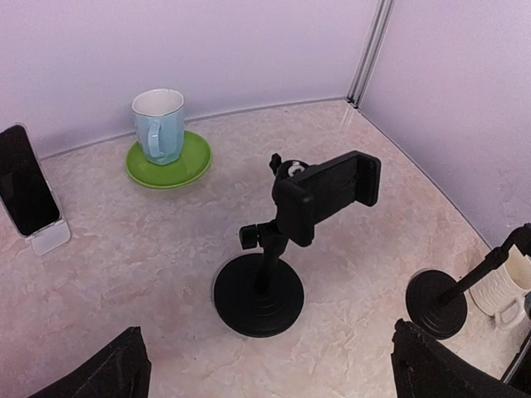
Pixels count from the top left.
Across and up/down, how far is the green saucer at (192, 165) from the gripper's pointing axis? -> left by 12.4 cm, down by 7.4 cm
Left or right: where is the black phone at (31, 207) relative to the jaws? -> left
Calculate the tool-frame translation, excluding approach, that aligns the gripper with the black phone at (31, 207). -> left by 31.7 cm, down by 5.8 cm
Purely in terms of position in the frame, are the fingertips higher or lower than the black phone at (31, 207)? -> lower
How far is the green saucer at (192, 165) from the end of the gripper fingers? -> 42.4 cm
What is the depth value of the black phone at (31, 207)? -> 30.7 cm
